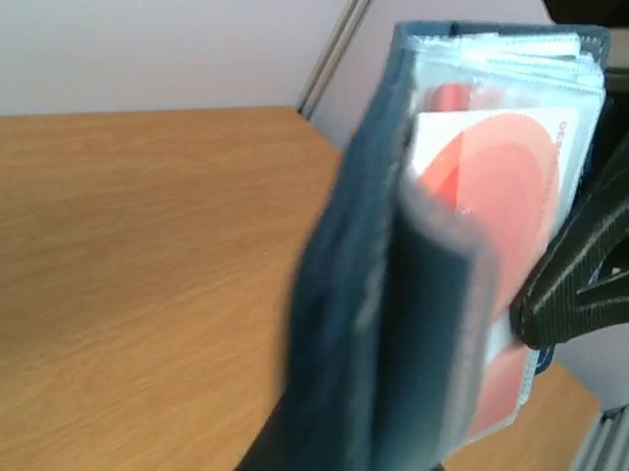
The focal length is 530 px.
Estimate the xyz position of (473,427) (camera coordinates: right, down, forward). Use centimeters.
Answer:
(4.0, 4.9, 13.4)

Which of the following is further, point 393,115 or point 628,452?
point 628,452

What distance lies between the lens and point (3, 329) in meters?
0.437

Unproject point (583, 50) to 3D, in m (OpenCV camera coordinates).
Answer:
(0.065, -0.044, 0.121)

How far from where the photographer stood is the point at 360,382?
86 millimetres

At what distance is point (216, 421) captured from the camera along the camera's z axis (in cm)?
46.0

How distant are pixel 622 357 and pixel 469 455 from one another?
1.125 feet

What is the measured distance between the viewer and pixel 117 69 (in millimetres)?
679

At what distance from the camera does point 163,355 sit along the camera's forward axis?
48.4 centimetres

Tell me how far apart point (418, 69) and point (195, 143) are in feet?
2.277

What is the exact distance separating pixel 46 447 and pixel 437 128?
1.317ft

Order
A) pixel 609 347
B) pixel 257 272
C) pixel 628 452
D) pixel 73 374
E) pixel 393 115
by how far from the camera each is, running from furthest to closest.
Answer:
1. pixel 609 347
2. pixel 628 452
3. pixel 257 272
4. pixel 73 374
5. pixel 393 115

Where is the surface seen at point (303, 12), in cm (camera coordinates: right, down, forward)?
(-1.7, -35.8, 82.9)

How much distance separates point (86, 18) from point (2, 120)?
15.3 cm

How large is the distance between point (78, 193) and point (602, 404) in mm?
774

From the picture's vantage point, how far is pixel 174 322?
51.6cm

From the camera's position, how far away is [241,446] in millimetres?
454

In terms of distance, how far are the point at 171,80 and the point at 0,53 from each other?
0.749 ft

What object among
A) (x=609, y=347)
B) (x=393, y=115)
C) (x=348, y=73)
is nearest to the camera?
(x=393, y=115)

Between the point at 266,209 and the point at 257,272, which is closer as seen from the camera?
the point at 257,272

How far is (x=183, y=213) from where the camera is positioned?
0.633 m

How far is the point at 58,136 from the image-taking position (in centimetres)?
63.5

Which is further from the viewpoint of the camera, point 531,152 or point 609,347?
point 609,347
